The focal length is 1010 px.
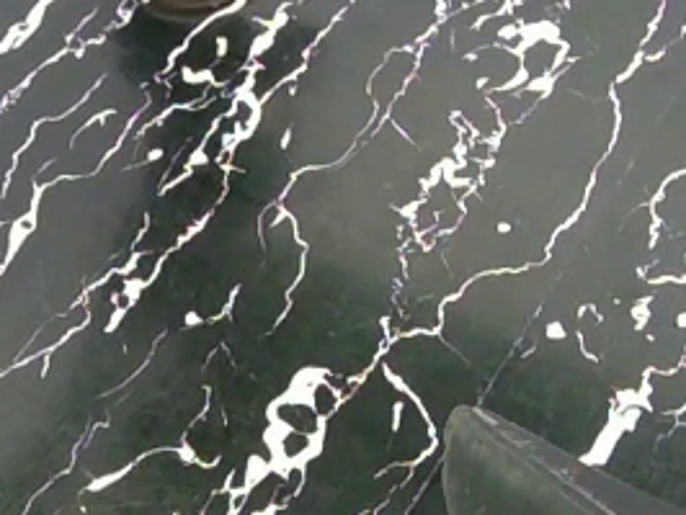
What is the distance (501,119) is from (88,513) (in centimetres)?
23.1

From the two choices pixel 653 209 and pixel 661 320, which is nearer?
pixel 661 320

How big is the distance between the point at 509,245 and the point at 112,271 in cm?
16.0

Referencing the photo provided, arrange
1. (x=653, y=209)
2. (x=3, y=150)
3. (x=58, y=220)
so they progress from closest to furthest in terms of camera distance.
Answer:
(x=653, y=209) < (x=58, y=220) < (x=3, y=150)

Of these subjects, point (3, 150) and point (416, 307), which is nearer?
point (416, 307)

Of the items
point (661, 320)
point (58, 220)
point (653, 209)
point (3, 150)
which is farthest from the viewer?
point (3, 150)

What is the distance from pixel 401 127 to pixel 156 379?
5.92 inches

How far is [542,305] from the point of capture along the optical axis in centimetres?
38.7

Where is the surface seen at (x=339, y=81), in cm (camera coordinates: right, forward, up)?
(-0.3, 46.1, 7.8)

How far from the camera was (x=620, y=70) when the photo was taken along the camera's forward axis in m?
0.445

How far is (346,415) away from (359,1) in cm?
21.2

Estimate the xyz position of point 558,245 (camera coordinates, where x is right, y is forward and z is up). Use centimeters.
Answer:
(7.9, 40.1, 0.4)

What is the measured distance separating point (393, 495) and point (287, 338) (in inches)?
2.93

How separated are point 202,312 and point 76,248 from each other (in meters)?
0.069

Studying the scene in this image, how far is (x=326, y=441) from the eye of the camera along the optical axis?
36.6 cm

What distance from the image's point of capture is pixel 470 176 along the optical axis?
42.3 centimetres

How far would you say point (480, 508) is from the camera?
137mm

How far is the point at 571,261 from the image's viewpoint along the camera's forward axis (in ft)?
1.302

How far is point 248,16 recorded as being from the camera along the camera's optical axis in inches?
19.35

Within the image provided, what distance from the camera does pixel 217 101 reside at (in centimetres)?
46.4

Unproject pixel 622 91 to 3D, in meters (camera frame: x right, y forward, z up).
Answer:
(0.111, 0.438, 0.067)

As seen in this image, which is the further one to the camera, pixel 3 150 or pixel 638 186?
pixel 3 150

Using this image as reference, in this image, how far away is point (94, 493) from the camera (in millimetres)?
363
